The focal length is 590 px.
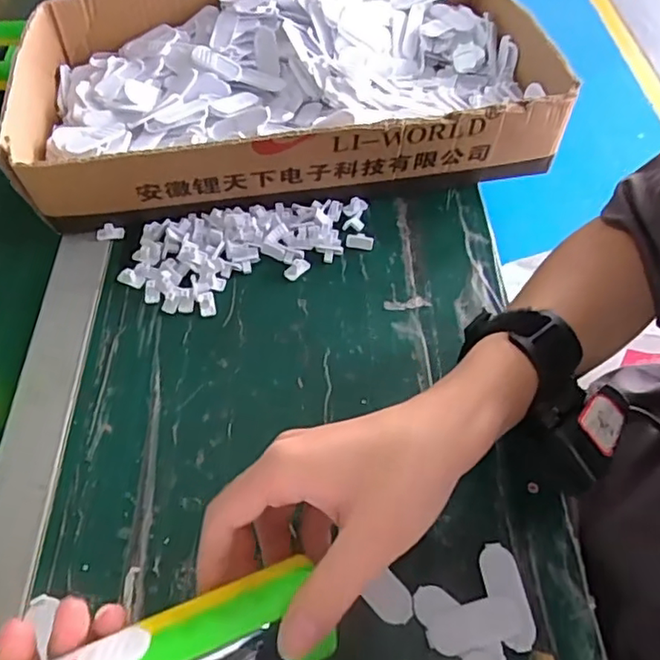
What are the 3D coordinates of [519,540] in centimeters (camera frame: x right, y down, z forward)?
(10.7, 11.9, 35.1)

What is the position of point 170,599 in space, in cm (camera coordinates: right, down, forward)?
(-8.5, 14.3, 32.4)

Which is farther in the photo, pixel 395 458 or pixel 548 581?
pixel 548 581

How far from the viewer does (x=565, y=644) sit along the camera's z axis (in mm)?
321

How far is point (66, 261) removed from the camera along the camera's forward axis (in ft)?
1.471

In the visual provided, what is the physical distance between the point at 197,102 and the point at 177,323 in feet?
0.609

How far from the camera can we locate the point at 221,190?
0.440 m

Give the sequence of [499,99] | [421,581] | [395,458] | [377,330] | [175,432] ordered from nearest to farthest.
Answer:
[395,458] → [421,581] → [175,432] → [377,330] → [499,99]

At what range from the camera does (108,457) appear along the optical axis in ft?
1.198

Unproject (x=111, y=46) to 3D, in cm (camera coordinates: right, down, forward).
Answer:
(-21.2, -27.4, 54.7)

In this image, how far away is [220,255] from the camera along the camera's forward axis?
45.1cm

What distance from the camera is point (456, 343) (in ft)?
1.366

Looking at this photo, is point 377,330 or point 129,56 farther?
point 129,56

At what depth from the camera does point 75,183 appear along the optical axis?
1.316ft

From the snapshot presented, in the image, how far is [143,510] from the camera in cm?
34.9

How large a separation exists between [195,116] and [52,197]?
0.126 m

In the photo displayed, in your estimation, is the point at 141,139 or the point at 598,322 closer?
the point at 598,322

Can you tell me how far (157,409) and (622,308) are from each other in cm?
30.2

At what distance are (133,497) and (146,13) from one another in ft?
1.429

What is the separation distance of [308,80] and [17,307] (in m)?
0.879

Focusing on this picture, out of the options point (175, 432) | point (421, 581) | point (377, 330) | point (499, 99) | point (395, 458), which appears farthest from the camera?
point (499, 99)

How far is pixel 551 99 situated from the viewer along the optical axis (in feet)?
1.416

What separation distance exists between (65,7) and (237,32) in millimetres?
153
